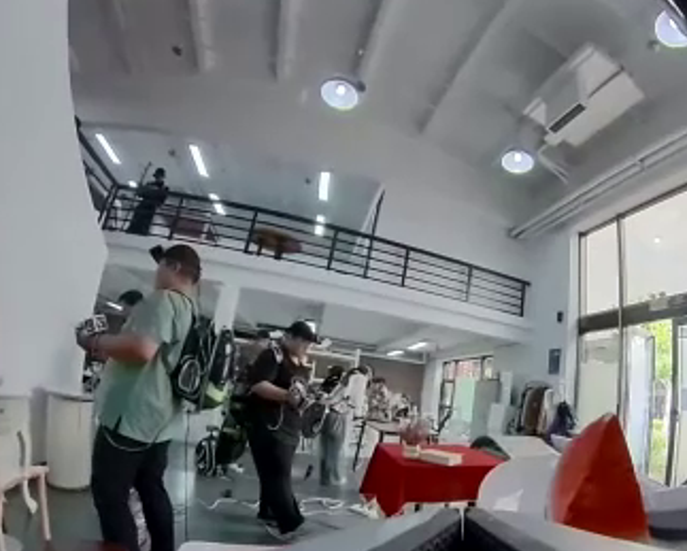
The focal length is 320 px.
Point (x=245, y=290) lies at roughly 5.26 m from the camera.
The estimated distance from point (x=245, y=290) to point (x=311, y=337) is 2.99 m.
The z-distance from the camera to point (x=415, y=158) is 6.32 m.
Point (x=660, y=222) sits 3.38 m from the camera.
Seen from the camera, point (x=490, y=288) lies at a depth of 5.70 m.
